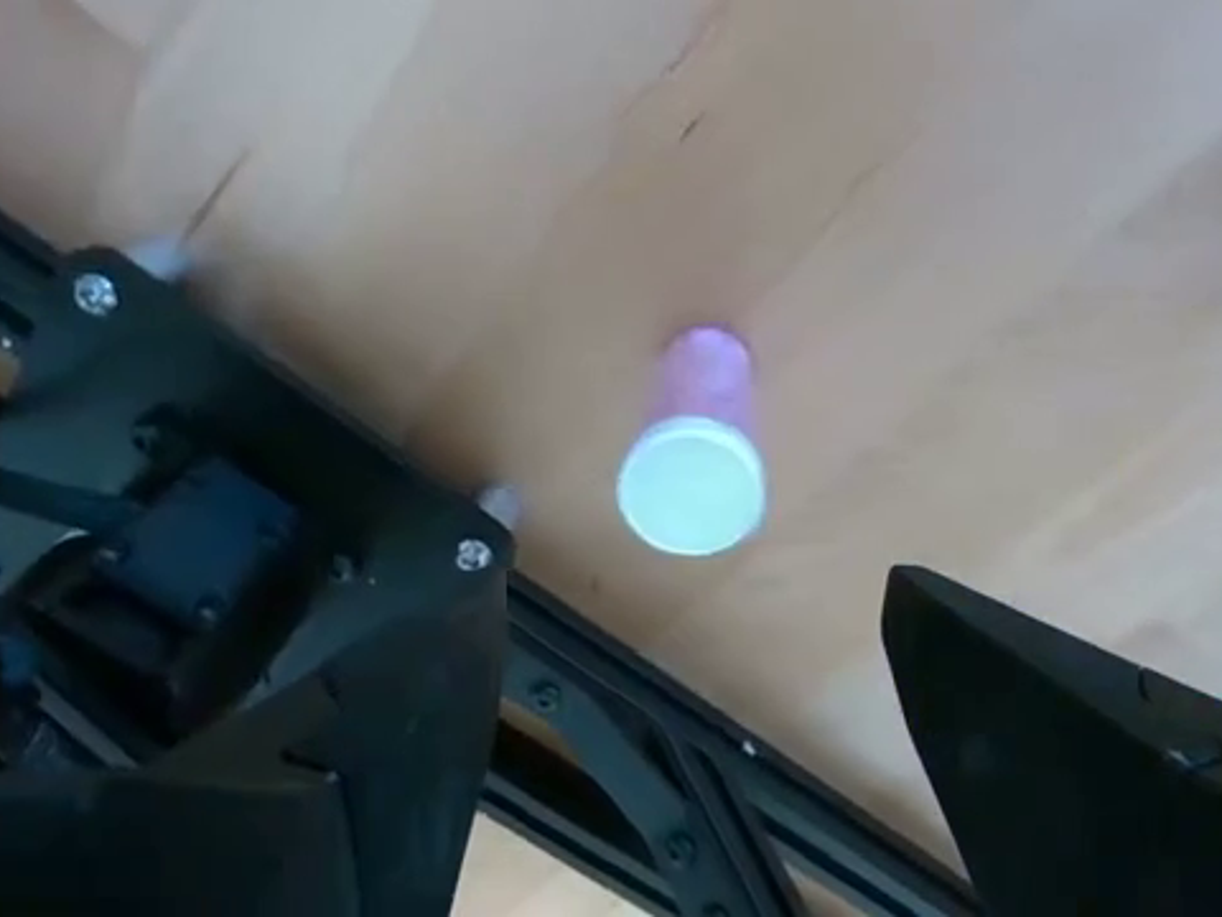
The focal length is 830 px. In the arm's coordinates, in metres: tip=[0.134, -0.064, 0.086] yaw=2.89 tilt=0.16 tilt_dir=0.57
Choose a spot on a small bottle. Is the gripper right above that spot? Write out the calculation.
Small bottle: pixel (691, 485)
Going straight down, the gripper lands at: (699, 454)
Offset right in the image ≈ 0.000 m
Offset up in the image ≈ -0.006 m
Image right, in the arm's axes = (cos(yaw), sin(yaw)) = (cos(2.89), sin(2.89)) = (-0.969, 0.249)
Image up, in the arm's axes = (-sin(yaw), cos(yaw)) = (-0.249, -0.969)
Move = offset right * image right + offset up * image up = 0.000 * (-0.969, 0.249) + (-0.006) * (-0.249, -0.969) = (0.001, 0.006) m
New position = tip + move = (0.134, -0.064) + (0.001, 0.006) = (0.135, -0.058) m
Length of the move = sqrt(0.001^2 + 0.006^2) = 0.006 m
Lined up (within 0.02 m)? 0.006 < 0.02, so yes
